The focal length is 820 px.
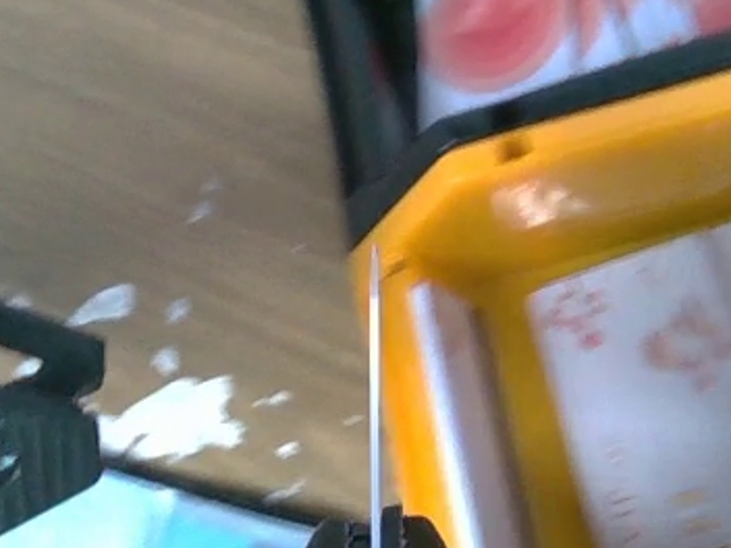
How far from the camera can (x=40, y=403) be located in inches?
5.96

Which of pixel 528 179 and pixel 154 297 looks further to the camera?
pixel 154 297

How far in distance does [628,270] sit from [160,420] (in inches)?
6.61

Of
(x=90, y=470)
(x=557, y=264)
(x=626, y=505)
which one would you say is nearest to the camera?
(x=90, y=470)

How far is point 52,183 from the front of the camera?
1.097ft

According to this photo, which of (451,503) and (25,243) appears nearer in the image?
(451,503)

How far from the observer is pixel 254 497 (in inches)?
10.74

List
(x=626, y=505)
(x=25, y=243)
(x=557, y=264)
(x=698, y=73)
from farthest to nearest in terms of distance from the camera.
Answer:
(x=25, y=243) > (x=557, y=264) > (x=626, y=505) > (x=698, y=73)

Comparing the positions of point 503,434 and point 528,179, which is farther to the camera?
point 503,434

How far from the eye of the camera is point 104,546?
0.274m

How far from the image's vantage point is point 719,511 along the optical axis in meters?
0.217

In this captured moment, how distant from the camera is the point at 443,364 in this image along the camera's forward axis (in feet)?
0.709

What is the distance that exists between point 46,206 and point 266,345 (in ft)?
0.385

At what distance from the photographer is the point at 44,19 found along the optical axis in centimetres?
36.3

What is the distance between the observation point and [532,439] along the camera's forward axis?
24.2 centimetres

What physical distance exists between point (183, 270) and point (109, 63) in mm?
104

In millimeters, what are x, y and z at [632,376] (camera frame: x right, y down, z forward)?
(77, 30, 233)

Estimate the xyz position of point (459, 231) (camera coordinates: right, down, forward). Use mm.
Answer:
(26, -12, 227)

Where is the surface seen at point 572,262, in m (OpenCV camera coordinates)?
(0.066, -0.004, 0.260)

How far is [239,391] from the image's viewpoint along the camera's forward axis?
285 mm

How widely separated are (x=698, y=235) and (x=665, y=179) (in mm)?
32

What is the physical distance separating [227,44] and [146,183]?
0.066 m

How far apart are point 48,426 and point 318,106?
189 mm
